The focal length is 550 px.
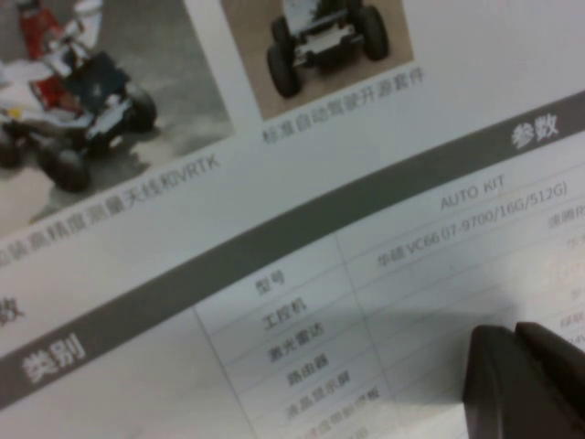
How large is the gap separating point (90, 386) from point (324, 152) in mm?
56

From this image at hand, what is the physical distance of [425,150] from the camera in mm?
99

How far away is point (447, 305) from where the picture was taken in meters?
0.11

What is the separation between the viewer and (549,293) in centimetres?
11.5

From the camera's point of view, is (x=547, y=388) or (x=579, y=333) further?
(x=579, y=333)

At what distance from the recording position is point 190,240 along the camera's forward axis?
0.302ft

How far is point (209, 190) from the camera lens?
3.58 inches

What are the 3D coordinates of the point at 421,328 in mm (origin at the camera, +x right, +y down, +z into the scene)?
(26, 20, 109)

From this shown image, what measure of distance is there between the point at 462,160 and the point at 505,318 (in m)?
0.04

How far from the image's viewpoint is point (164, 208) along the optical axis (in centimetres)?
9.0

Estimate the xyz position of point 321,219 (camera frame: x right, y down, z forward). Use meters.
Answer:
(0.006, -0.001, 0.097)

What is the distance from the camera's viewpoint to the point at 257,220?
9.4 cm

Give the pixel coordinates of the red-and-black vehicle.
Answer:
(68, 101)

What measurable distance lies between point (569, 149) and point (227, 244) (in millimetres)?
67

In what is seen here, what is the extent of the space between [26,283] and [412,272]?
67 millimetres

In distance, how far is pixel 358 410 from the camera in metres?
0.11
